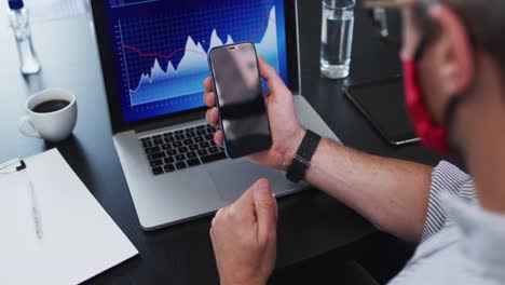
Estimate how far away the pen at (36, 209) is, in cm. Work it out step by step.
Edges: (29, 180), (40, 238)
Physical size across the line of sight ~ 9.0 cm
Size in pixels = sqrt((40 - 29)**2 + (238 - 180)**2) = 59 px
Focal length ~ 560 px
Depth = focal length * physical size / size in pixels = 560 * 9.0 / 59 = 85.4 cm
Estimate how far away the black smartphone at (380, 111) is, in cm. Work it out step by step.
Edges: (376, 81), (394, 145)
Physical size across the line of sight ~ 13.0 cm
Size in pixels = sqrt((394 - 376)**2 + (145 - 81)**2) = 66 px
Depth = focal length * physical size / size in pixels = 560 * 13.0 / 66 = 110.3 cm
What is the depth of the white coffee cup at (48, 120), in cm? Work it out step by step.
Edges: (19, 119), (77, 119)
Physical size across the line of sight ~ 10.4 cm
Size in pixels = 77 - 19 = 58 px
Depth = focal length * physical size / size in pixels = 560 * 10.4 / 58 = 100.4 cm
